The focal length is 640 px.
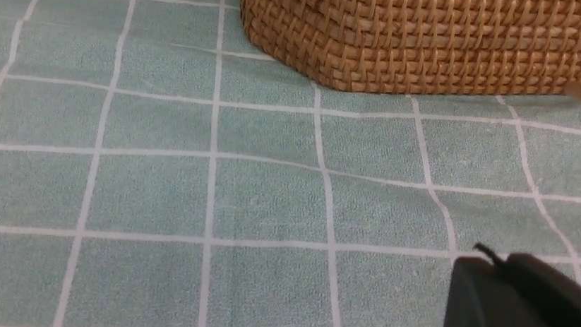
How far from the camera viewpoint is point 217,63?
0.996ft

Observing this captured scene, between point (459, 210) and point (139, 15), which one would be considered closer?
point (459, 210)

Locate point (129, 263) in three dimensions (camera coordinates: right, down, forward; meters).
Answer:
(-0.056, 0.035, 0.220)

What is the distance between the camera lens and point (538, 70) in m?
0.311

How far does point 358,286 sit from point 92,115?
0.426 feet

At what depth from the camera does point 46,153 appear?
0.247 metres

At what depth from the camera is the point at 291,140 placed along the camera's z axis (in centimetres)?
27.7

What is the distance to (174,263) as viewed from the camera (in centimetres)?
22.4

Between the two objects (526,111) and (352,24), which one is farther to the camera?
(526,111)

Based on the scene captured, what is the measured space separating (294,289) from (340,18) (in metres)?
0.121

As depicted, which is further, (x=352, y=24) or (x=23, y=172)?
(x=352, y=24)

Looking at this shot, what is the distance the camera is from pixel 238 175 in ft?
0.841

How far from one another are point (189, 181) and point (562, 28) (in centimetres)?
18.0

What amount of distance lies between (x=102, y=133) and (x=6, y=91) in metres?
0.048

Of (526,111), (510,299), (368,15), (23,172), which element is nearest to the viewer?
(510,299)

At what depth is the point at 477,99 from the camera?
1.047 feet

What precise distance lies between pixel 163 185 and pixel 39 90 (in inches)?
2.95

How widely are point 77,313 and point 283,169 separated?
0.326ft

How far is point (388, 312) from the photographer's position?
0.227 metres

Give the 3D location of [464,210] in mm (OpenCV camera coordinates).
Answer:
(71, 19, 266)

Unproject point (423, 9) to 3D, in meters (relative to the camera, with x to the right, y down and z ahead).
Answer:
(0.057, -0.066, 0.275)

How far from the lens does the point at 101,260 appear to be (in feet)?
0.719

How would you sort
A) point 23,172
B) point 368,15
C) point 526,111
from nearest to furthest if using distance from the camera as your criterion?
point 23,172 < point 368,15 < point 526,111
